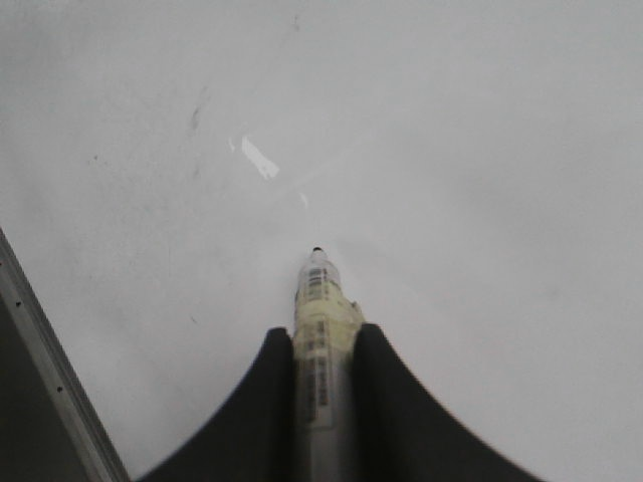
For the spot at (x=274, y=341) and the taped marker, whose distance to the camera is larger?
the taped marker

